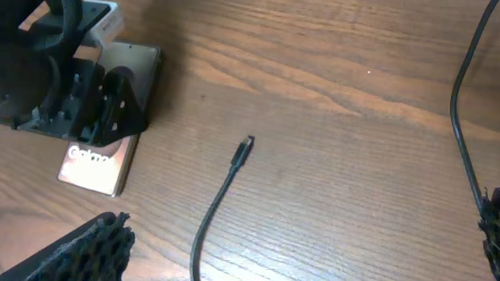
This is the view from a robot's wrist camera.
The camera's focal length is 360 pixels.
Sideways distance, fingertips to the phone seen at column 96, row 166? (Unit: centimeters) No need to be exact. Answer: It's 20 centimeters left.
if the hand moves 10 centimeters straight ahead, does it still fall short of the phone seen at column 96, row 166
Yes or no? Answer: yes
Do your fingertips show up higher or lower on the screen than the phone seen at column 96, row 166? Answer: The fingertips are lower in the image.
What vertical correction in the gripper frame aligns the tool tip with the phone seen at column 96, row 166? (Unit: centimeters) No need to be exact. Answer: Move the gripper 14 centimeters down.
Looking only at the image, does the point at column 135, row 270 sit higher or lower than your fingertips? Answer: The point at column 135, row 270 is lower in the image.
